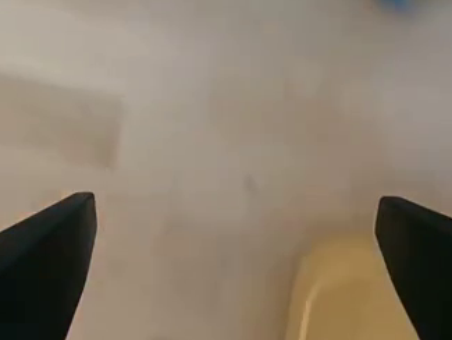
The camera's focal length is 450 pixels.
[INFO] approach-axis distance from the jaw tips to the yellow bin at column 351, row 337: 14.1 centimeters
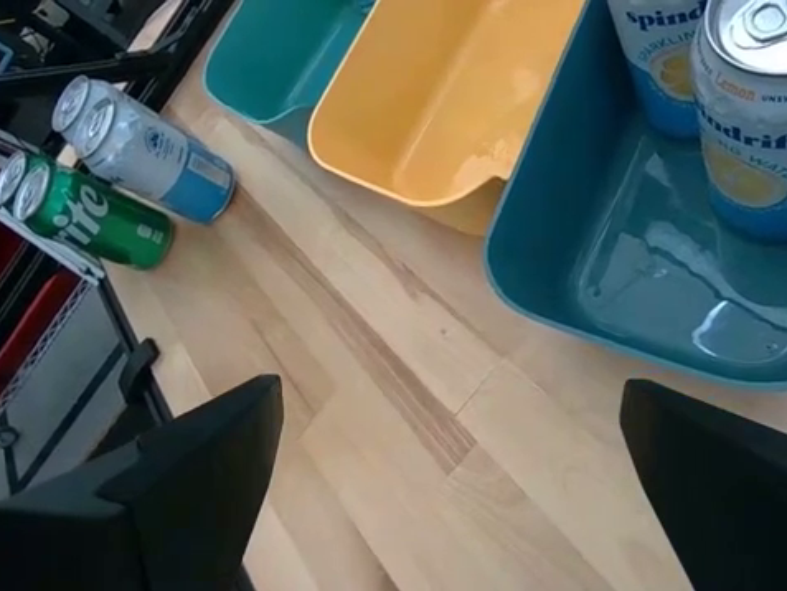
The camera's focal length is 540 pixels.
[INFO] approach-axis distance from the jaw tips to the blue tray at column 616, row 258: 18.1 centimeters
